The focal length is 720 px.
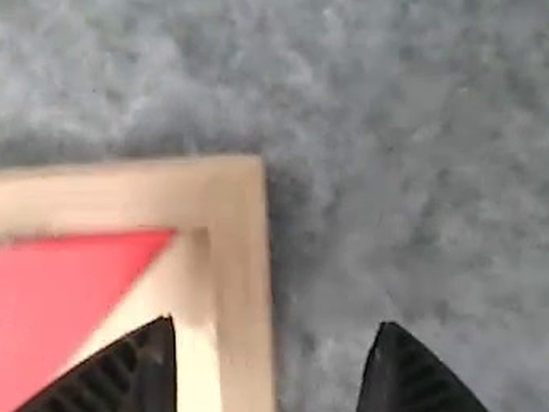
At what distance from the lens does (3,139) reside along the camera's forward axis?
0.125 metres

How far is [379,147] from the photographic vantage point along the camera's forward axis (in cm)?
12.8

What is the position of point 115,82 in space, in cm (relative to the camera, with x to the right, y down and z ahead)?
(-2.7, -2.1, 12.3)

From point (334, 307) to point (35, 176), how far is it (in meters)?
0.059

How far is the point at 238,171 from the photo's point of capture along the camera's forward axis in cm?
11.8

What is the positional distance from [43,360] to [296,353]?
47mm

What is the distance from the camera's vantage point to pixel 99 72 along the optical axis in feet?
0.401

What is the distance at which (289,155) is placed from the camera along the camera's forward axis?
5.02 inches

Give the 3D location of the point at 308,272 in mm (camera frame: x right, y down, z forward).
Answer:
(6, 12, 134)

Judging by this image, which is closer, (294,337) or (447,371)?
(447,371)

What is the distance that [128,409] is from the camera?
101 mm

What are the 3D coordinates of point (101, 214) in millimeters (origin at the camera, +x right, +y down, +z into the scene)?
(-29, 1, 119)

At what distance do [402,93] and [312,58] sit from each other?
0.65 inches

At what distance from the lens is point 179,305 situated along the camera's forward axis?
0.436ft

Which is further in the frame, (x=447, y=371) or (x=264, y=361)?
(x=264, y=361)

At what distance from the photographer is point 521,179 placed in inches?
5.13

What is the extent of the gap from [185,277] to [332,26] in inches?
2.00

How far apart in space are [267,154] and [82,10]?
3.9 centimetres

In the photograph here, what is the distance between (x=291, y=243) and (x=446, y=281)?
2.9cm

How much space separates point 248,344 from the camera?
13.2 centimetres
